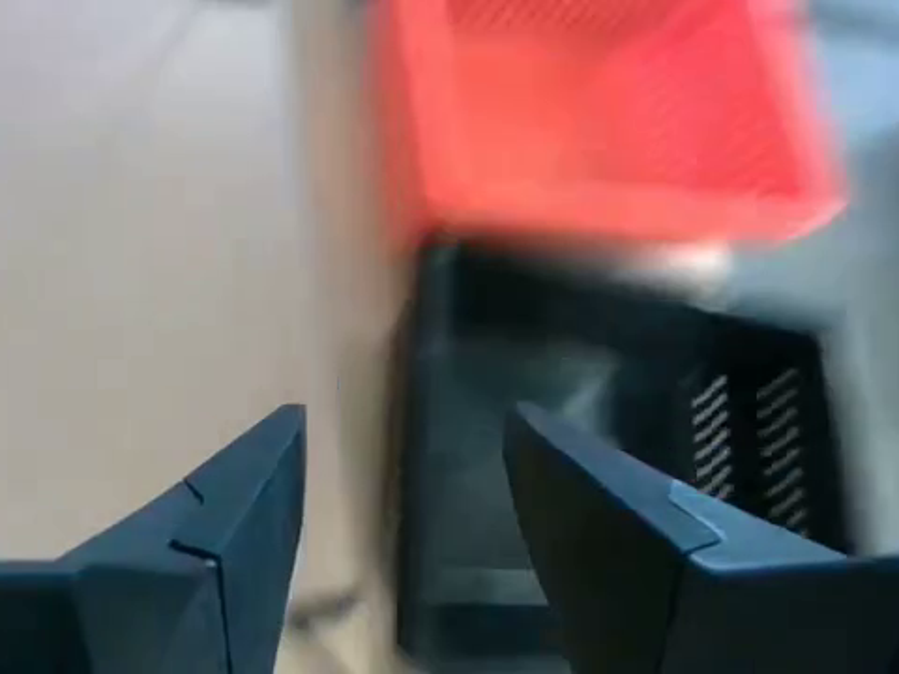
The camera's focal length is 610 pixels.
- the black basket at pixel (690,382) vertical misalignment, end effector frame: Down 12.4 cm
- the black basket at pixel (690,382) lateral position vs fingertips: Right 21.8 cm
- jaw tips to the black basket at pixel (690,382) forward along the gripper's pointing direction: 29.7 cm
